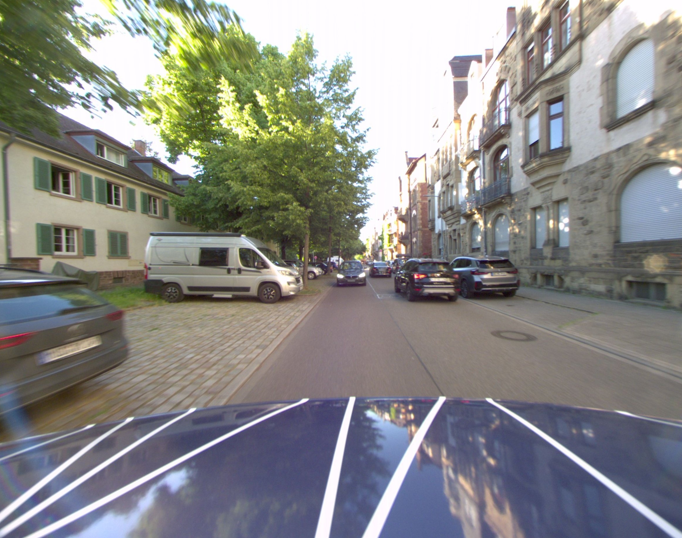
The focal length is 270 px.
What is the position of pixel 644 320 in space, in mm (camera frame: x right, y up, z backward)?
(7369, -1261, -6129)

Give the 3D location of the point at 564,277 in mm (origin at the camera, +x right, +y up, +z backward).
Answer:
(8521, -321, -9733)

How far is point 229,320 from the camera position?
7594 mm

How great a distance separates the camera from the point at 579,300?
8977 mm

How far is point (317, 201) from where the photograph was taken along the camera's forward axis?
37.2ft

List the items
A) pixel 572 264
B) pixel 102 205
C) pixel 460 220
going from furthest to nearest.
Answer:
pixel 460 220, pixel 102 205, pixel 572 264

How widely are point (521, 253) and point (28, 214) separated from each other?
2180cm

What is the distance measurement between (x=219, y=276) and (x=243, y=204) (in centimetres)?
335

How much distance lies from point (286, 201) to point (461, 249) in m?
14.6

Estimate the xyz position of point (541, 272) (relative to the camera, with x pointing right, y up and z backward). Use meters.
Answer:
(8.66, -0.13, -11.04)

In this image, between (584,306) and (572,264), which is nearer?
(584,306)

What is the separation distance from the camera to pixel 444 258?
23.8 m

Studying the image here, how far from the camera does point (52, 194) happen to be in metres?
12.7

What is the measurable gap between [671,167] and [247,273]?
12.3 m

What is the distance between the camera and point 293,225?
10.8 metres

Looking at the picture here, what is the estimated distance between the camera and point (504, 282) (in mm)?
9012

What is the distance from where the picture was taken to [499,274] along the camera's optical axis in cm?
897

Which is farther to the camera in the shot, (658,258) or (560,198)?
(560,198)

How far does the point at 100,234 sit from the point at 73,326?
15.7 m

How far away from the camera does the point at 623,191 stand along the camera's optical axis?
25.0 feet

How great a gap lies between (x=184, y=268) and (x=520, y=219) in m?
14.7

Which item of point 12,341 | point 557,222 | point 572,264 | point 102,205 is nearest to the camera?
point 12,341
